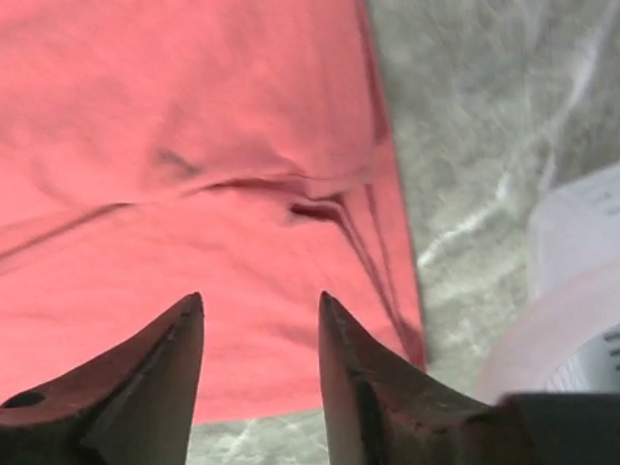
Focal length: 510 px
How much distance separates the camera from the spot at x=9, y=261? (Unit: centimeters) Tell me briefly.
I'd say 23.1 cm.
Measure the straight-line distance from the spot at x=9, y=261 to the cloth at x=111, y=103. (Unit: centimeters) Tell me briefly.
About 9.8 cm.
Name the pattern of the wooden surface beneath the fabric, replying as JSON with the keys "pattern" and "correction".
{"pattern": "marbled, with pale veins", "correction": "The surface does not look wooden; it looks like grey marble or stone."}
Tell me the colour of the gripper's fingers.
Black or dark grey
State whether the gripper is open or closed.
Open
